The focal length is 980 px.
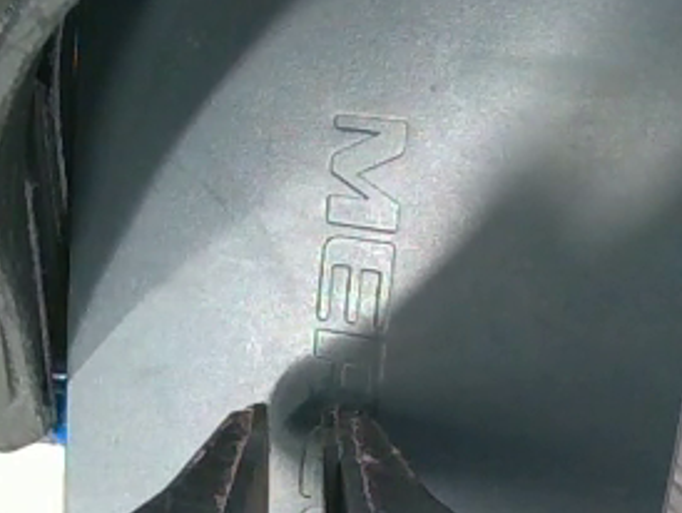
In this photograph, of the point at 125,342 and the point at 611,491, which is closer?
the point at 611,491

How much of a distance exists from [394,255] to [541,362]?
2.6cm

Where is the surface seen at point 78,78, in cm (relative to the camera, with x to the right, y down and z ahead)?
(-4.2, -2.8, 15.6)

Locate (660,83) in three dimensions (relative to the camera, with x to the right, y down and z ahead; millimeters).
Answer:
(42, -22, 130)

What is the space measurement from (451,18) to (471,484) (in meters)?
0.068

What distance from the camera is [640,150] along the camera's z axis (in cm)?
13.2

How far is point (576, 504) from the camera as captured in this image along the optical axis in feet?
0.466

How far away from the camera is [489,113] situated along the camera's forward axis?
0.138 metres

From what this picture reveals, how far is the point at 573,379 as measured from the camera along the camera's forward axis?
0.457ft

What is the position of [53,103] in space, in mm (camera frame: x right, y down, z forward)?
(-44, -23, 149)

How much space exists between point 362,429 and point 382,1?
60mm

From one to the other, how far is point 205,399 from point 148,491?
21 mm

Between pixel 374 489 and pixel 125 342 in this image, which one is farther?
pixel 125 342

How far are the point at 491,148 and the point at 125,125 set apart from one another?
0.058m

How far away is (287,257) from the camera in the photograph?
15.0 centimetres

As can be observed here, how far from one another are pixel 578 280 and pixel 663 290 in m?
0.011

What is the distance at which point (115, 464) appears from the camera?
0.541ft

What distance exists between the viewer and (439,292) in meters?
0.144

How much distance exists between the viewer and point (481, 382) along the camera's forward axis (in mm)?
144

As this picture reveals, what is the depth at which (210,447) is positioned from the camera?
0.415 ft

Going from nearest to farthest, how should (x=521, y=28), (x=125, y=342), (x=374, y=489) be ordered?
1. (x=374, y=489)
2. (x=521, y=28)
3. (x=125, y=342)

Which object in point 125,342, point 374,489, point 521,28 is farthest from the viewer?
point 125,342
